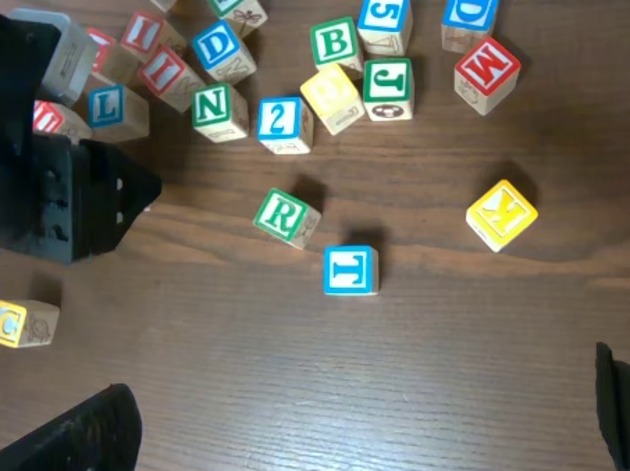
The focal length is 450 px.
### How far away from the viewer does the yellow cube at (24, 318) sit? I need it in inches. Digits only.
12.9

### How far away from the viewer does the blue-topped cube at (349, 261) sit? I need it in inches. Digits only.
11.1

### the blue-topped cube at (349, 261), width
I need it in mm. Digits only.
35

